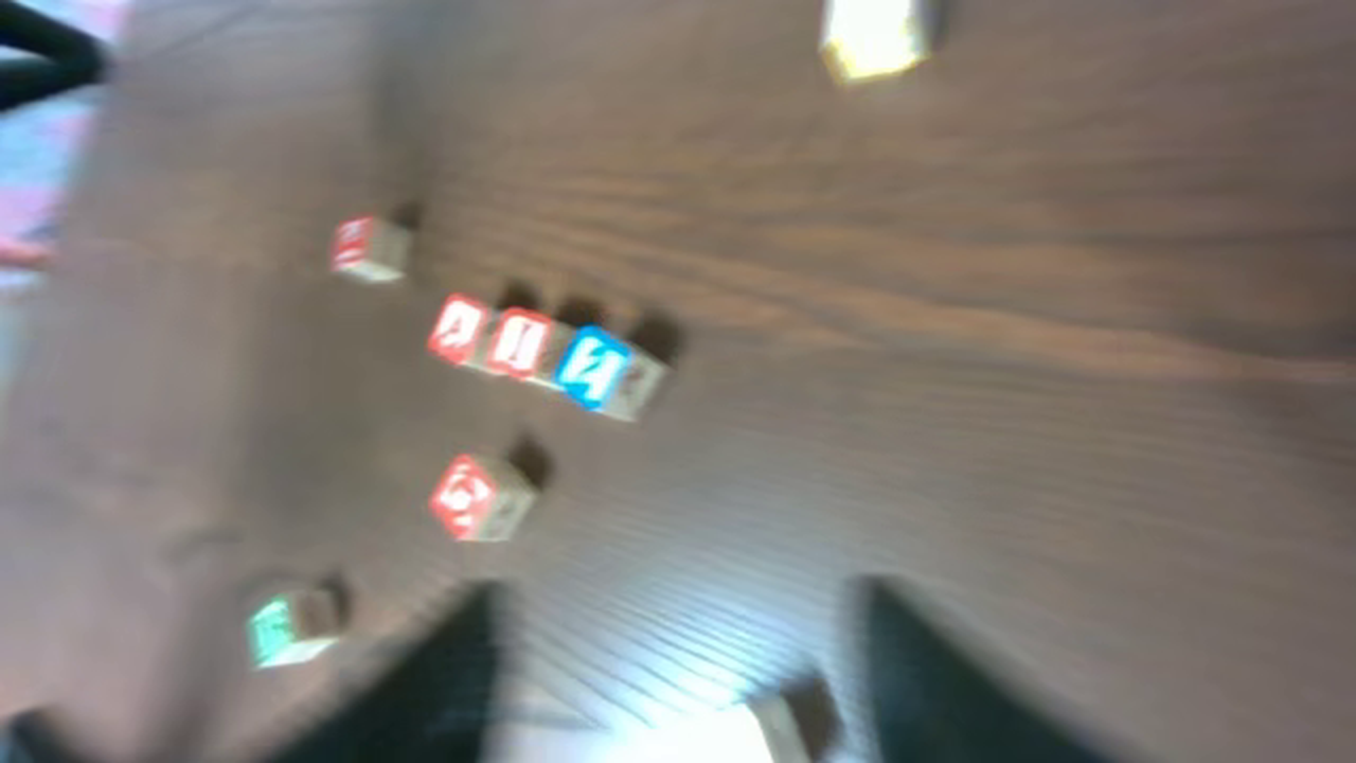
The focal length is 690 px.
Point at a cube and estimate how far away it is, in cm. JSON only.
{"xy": [482, 499], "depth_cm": 31.2}
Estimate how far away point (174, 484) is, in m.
0.519
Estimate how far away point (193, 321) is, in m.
0.554
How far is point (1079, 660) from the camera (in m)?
0.210
